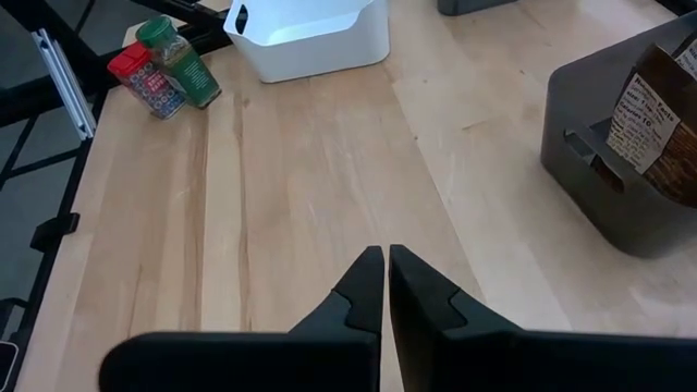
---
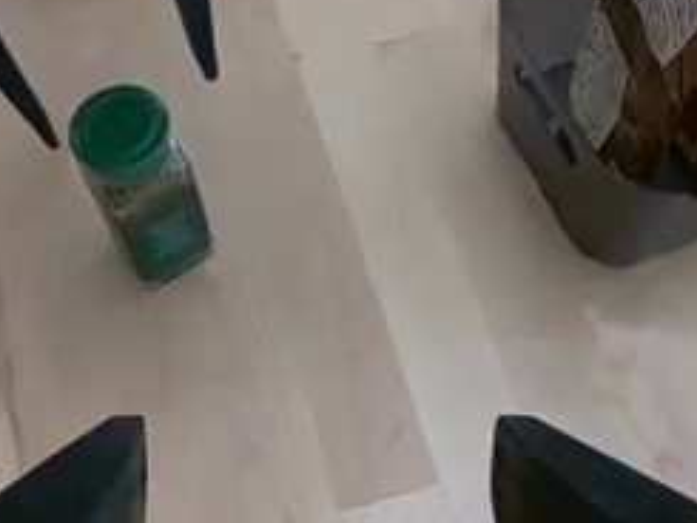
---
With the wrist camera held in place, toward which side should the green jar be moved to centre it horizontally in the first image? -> right
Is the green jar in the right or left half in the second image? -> left
